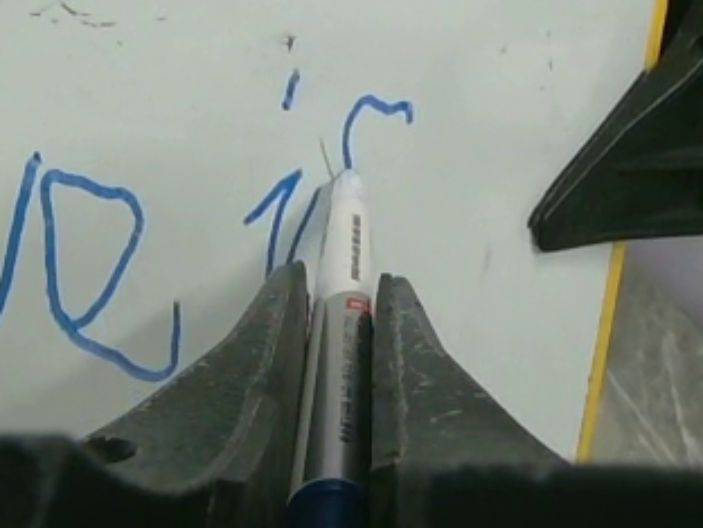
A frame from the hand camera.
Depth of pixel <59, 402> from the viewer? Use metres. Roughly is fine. Maybe 0.20 metres.
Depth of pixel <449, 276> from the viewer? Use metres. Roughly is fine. Maybe 0.25 metres.
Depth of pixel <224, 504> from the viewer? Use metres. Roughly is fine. Maybe 0.07 metres.
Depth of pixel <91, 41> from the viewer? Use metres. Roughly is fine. Maybe 0.17 metres.
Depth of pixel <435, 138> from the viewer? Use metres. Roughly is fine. Maybe 0.23 metres.
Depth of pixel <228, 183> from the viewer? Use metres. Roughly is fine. Maybe 0.20 metres.
